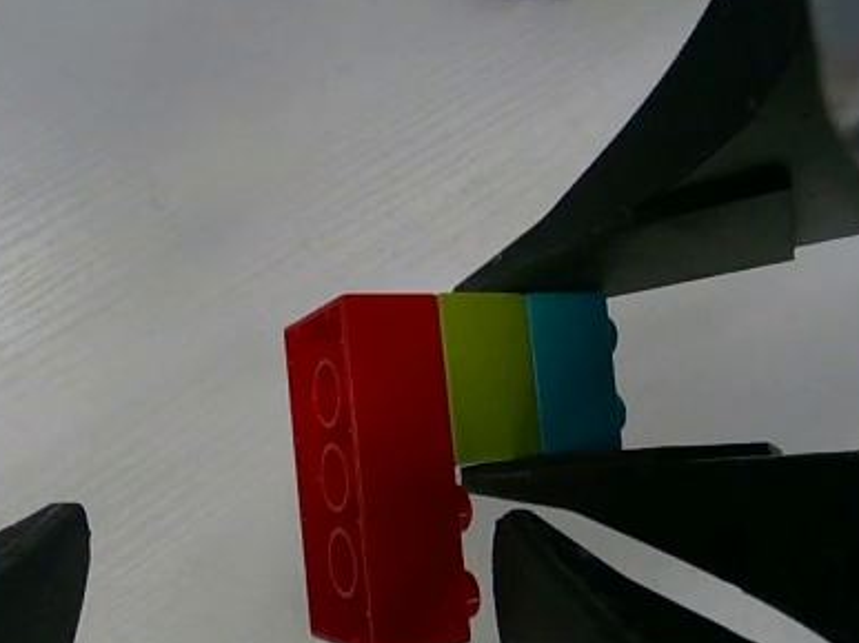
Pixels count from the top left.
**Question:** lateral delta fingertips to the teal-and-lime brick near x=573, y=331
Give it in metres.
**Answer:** 0.056 m right.

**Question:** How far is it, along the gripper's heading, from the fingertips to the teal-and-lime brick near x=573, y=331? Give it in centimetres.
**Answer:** 4.0 cm.

